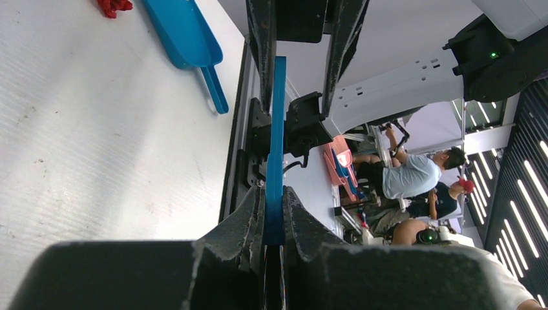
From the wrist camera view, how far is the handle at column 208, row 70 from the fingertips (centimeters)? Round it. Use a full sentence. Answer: Measured from the fingertips, the handle at column 208, row 70 is 31 cm away.
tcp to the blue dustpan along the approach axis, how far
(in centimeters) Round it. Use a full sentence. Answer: In the pointing direction, the distance still to close between the jaws and the blue dustpan is 32 cm.
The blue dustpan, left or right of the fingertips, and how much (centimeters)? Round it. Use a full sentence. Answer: Taken left-right from the claw, the blue dustpan is located 14 cm to the left.
